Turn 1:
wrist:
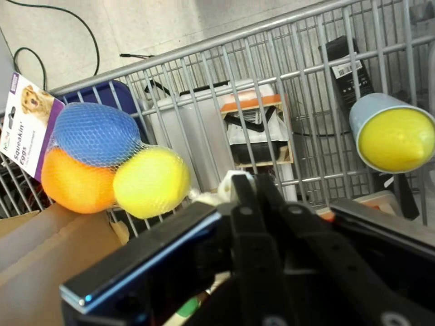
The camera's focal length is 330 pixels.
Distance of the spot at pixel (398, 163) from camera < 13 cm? Nope
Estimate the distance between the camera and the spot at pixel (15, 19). 106.5 cm
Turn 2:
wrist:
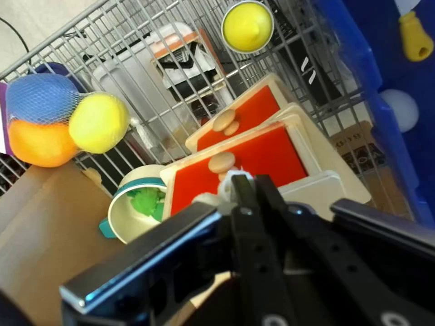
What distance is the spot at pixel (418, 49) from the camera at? 36.9 cm
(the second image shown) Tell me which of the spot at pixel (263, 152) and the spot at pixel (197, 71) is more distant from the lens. The spot at pixel (197, 71)
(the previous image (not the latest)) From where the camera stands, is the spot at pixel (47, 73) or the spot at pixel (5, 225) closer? The spot at pixel (5, 225)
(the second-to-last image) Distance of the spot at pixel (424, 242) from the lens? 10.6 cm
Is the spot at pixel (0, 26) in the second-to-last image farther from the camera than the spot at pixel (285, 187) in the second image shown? Yep
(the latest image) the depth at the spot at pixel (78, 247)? 43.2 cm
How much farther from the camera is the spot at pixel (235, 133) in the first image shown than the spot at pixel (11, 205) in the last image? 31.3 cm
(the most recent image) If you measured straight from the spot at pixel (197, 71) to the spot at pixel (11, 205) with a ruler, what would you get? 48.8 cm
